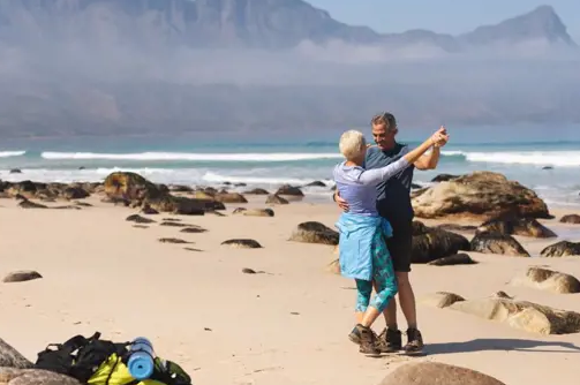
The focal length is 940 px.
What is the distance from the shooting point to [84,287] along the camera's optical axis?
10.4 meters

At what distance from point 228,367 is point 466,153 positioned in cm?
5545

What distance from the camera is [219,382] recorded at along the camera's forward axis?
636cm

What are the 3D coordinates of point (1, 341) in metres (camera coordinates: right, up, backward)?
(-1.64, -0.85, -5.36)

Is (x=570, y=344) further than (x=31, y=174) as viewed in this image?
No

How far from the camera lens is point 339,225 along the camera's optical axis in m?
7.33

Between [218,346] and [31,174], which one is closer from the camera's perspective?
[218,346]

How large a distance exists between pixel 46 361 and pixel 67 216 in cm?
1475

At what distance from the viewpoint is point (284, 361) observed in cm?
696

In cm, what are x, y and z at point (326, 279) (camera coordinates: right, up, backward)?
(46, -108, -1155)

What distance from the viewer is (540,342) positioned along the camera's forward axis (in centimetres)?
795

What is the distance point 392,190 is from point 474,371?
1.70 metres

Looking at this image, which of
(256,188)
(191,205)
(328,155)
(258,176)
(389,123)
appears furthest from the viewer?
(328,155)

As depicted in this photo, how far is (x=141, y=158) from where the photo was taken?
67102 mm

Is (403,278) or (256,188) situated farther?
(256,188)

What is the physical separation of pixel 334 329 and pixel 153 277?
3.71 metres

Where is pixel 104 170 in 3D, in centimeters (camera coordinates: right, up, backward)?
(-1012, 122, -5141)

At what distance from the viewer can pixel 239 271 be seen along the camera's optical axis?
12191 millimetres

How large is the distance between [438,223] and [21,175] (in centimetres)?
2967

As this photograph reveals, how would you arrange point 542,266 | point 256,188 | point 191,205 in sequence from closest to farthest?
1. point 542,266
2. point 191,205
3. point 256,188

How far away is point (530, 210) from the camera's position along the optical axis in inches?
871

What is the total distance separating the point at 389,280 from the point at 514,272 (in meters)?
6.07

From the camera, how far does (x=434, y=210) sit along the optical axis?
72.0 feet
